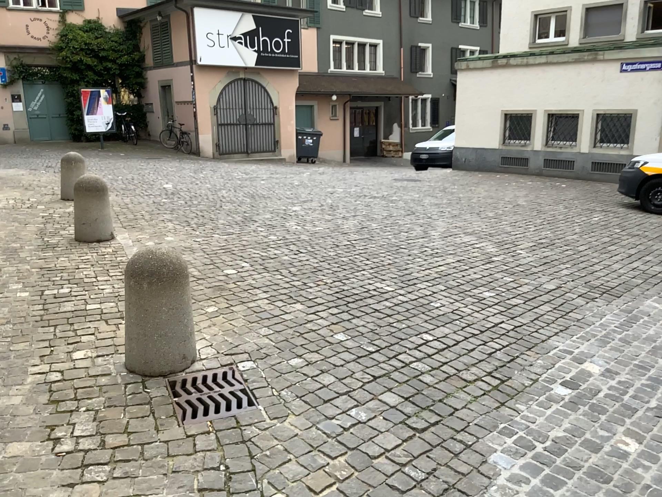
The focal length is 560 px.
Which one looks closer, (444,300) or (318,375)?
(318,375)

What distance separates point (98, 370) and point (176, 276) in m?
0.73

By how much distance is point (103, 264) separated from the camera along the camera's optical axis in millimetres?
4996

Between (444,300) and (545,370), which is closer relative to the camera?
(545,370)

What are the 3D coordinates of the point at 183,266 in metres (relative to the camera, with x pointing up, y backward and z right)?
(-0.10, -3.01, -0.77)

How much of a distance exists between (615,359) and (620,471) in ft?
4.55

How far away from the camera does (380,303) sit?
14.6 feet

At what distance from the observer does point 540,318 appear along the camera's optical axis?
14.4ft

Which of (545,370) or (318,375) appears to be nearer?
(318,375)

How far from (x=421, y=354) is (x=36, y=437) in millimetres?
2185

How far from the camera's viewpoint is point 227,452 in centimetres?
241

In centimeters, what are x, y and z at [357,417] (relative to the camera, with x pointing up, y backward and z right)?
(-83, -276, 16)

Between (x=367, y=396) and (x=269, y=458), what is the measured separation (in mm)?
757

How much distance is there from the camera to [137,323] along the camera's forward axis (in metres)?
2.99

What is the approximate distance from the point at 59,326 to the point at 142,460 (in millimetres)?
1776

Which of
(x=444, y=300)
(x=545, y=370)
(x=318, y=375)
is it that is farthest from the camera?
(x=444, y=300)

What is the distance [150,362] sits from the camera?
3.02m

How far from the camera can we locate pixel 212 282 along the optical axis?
464cm

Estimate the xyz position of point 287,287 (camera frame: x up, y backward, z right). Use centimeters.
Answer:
(-32, -465, -32)

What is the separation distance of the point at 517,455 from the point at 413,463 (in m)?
0.51

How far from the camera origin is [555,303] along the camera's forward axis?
4766 mm

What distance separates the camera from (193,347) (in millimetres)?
3281

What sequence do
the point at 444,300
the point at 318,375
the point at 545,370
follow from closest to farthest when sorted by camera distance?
the point at 318,375, the point at 545,370, the point at 444,300
